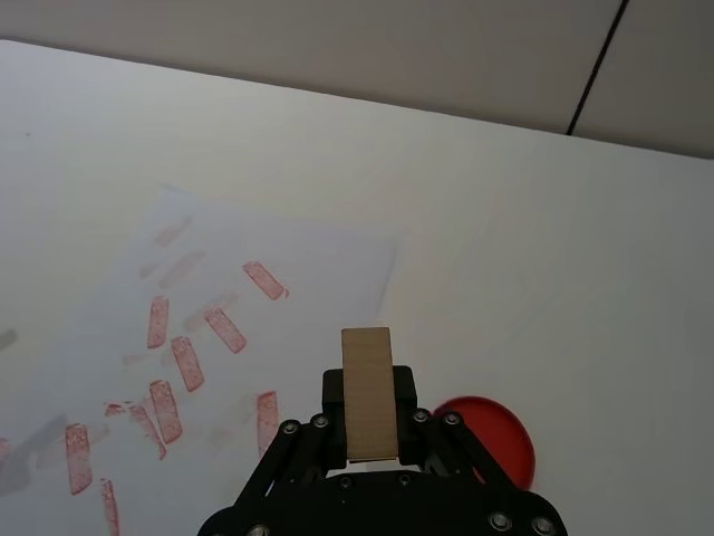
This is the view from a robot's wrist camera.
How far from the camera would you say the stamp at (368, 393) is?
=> Seen from the camera, the stamp at (368, 393) lies at a depth of 152 mm.
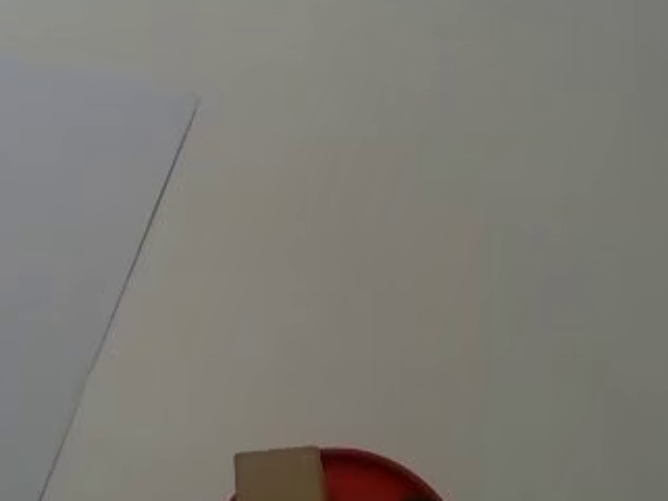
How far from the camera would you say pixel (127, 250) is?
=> Seen from the camera, pixel (127, 250) lies at a depth of 235 mm.
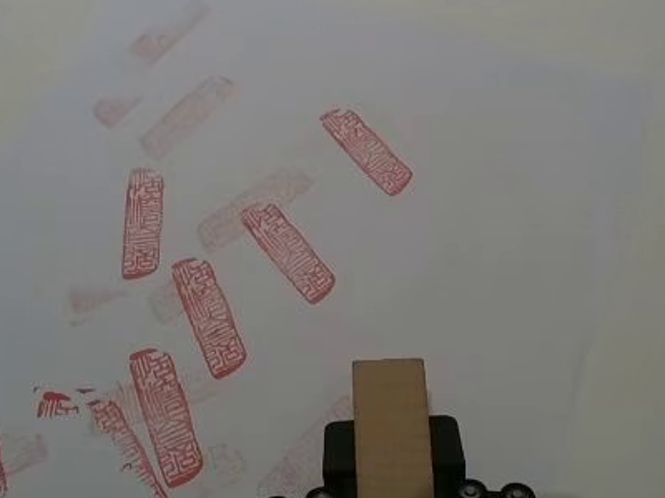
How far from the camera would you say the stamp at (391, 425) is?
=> Seen from the camera, the stamp at (391, 425) lies at a depth of 152 mm.
